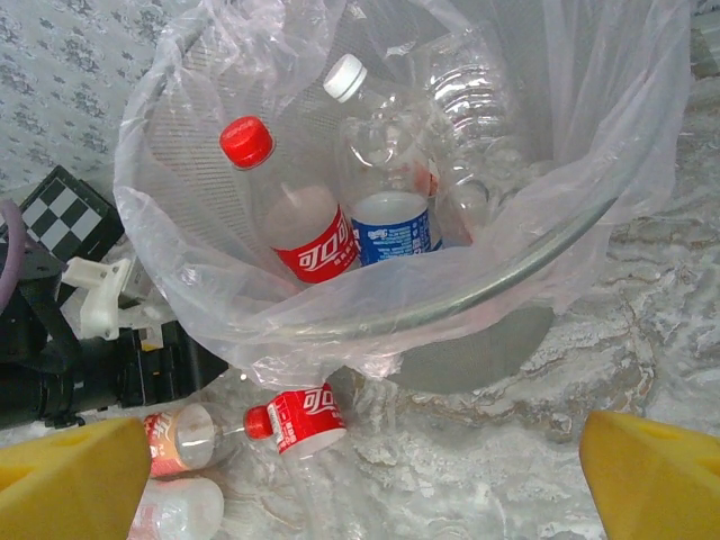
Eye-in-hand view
Query: In which horizontal direction in the image should the gripper be moved to line up with the white-capped bottle near (388, 219)?
Result: right
Query: Keeping the gripper fixed, which way in the image must the red-labelled bottle near (302, 214) be moved to line up with it: left or right?
Result: right
